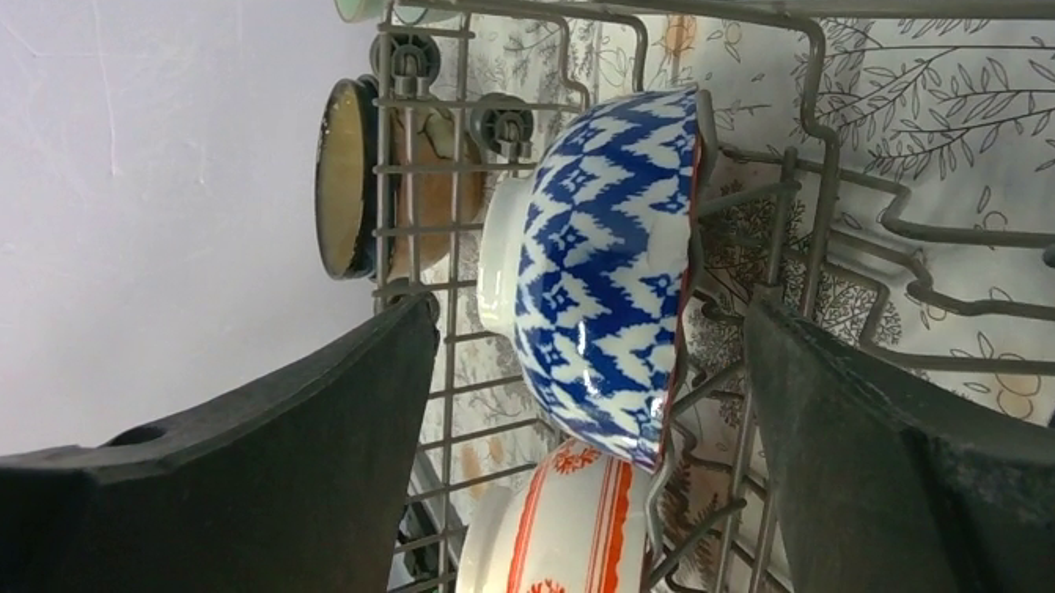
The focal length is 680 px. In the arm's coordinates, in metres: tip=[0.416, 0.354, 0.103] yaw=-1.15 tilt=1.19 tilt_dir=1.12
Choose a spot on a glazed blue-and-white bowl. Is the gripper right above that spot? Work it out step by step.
Glazed blue-and-white bowl: at (596, 243)
Where the gripper would land: (638, 300)
Gap right in the picture ≈ -0.010 m
Gap up in the picture ≈ 0.012 m
Picture right, in the arm's axes = (cos(yaw), sin(yaw)) = (cos(-1.15), sin(-1.15)) = (0.408, -0.913)
Picture up, in the arm's axes = (-sin(yaw), cos(yaw)) = (0.913, 0.408)
Move = gap right × picture right + gap up × picture up = -0.010 × (0.408, -0.913) + 0.012 × (0.913, 0.408) = (0.007, 0.014) m
Target = tip + move = (0.416, 0.354) + (0.007, 0.014) = (0.423, 0.368) m
Distance to move = √(0.007² + 0.014²) = 0.016 m
Lined up (within 0.02 m)? 0.016 < 0.02, so yes
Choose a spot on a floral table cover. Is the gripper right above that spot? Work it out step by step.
Floral table cover: at (989, 112)
Where the gripper would land: (638, 300)
Gap right in the picture ≈ 0.034 m
Gap up in the picture ≈ 0.043 m
Picture right, in the arm's axes = (cos(yaw), sin(yaw)) = (cos(-1.15), sin(-1.15)) = (0.408, -0.913)
Picture up, in the arm's axes = (-sin(yaw), cos(yaw)) = (0.913, 0.408)
Move = gap right × picture right + gap up × picture up = 0.034 × (0.408, -0.913) + 0.043 × (0.913, 0.408) = (0.053, -0.013) m
Target = tip + move = (0.416, 0.354) + (0.053, -0.013) = (0.469, 0.341) m
Distance to move = √(0.053² + (-0.013)²) = 0.055 m
Lined up (within 0.02 m)? 0.055 ≥ 0.02, so no
